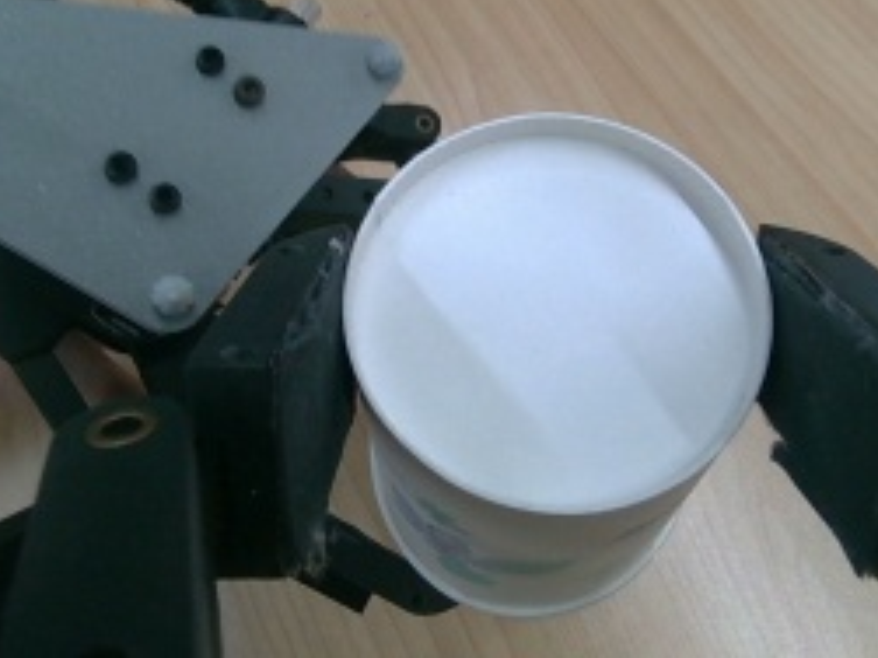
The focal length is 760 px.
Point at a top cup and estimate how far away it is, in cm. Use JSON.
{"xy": [554, 344], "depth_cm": 9.0}
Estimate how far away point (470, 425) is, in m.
0.086
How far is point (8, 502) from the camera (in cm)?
27.6
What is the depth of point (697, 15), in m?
0.367
